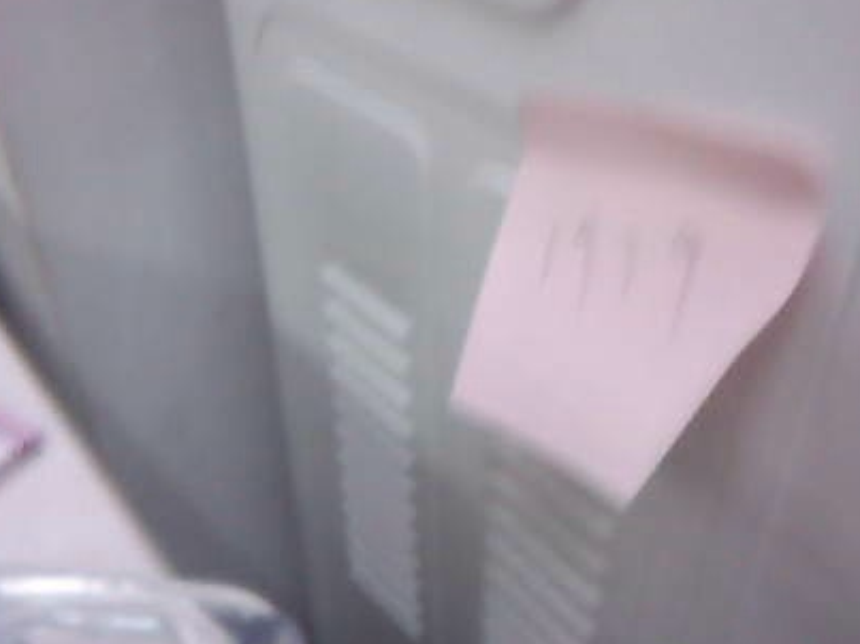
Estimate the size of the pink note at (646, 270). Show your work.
Physical span ≈ 6.9 cm
Opposite edges: (591, 482), (686, 119)
Apparent span = sqrt((686 - 591)^2 + (482 - 119)^2) = 375 px
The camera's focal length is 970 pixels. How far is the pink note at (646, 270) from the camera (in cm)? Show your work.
Distance = focal length * physical span / apparent span = 970 * 6.9 / 375 = 17.8 cm
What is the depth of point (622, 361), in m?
0.183
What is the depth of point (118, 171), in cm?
33.9
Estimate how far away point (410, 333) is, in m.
0.295
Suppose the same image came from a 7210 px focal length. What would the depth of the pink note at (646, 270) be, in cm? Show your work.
Distance = focal length * physical span / apparent span = 7210 * 6.9 / 375 = 132.7 cm
